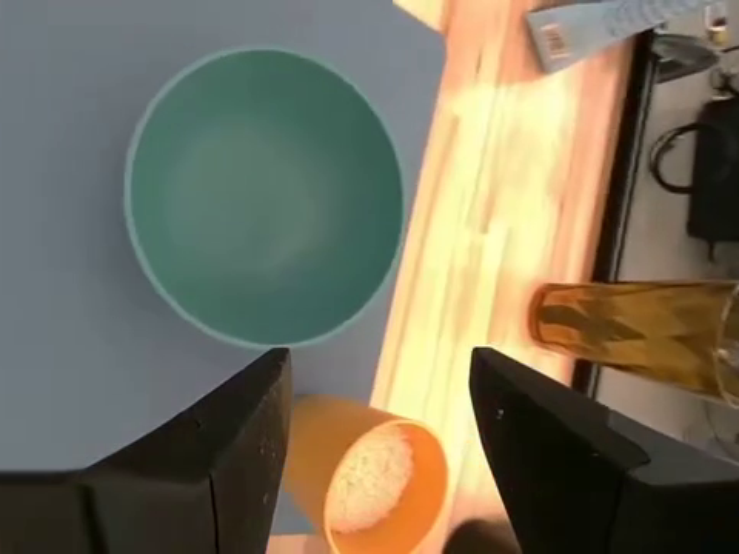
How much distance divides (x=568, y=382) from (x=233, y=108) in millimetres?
412

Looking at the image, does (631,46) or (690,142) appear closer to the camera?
(631,46)

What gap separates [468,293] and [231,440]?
0.372 m

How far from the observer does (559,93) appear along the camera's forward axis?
47.1 cm

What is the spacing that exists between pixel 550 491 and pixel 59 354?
0.861 feet

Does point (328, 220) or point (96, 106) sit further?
point (328, 220)

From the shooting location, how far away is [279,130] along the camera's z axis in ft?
0.978

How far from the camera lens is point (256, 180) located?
310 millimetres

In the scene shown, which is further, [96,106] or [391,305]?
[391,305]

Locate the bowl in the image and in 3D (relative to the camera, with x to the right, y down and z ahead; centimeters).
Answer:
[262,194], at (-6.8, -5.2, 31.3)

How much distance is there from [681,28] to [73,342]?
0.607 meters

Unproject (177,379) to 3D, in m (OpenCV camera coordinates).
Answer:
(-0.114, 0.061, 0.291)

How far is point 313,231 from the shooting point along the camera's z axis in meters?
0.326

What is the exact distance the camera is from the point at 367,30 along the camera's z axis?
0.350 meters

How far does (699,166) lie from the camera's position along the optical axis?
7.327ft

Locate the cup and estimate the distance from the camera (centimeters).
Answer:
[367,460], 27.5 centimeters

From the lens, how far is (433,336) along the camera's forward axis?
0.403 m

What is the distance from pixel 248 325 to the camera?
0.859 feet

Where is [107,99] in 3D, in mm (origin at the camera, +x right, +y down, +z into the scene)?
(-142, -96, 261)
